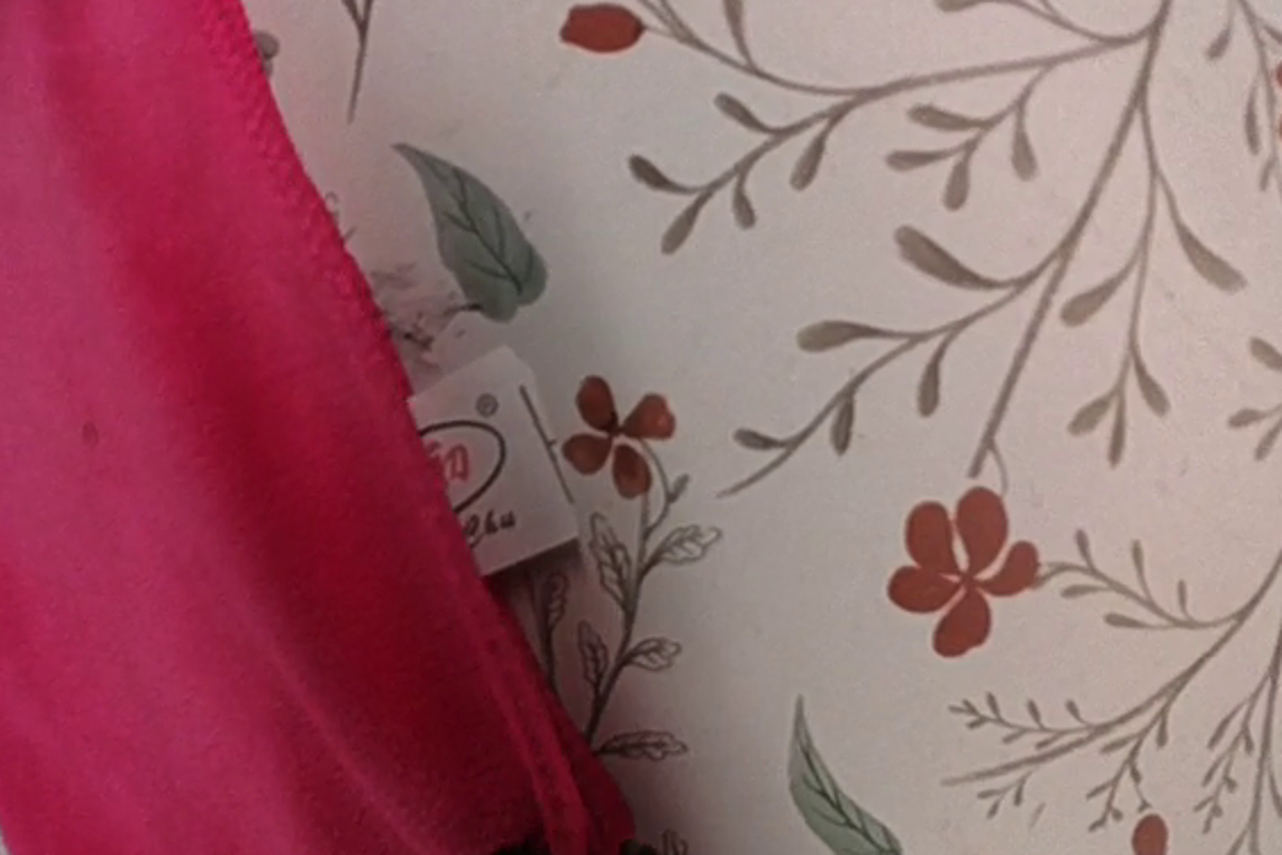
**Question:** How long would the small white sewn-in tag at (480, 424) be if I held it up to a ruler? Use a full sentence.
**Answer:** Tip to tip, the small white sewn-in tag at (480, 424) measures about 2.5cm.

**Question:** Tell me how far into the scene the towel at (257, 719) sits, measured from the camera. Use a full sentence.
**Answer:** Relative to the camera, the towel at (257, 719) sits at a depth of 11.1cm.

**Question:** From the camera, how far is the small white sewn-in tag at (480, 424)? Use a full sentence.
**Answer:** Judging by eye, the small white sewn-in tag at (480, 424) is 9.4cm from the camera.

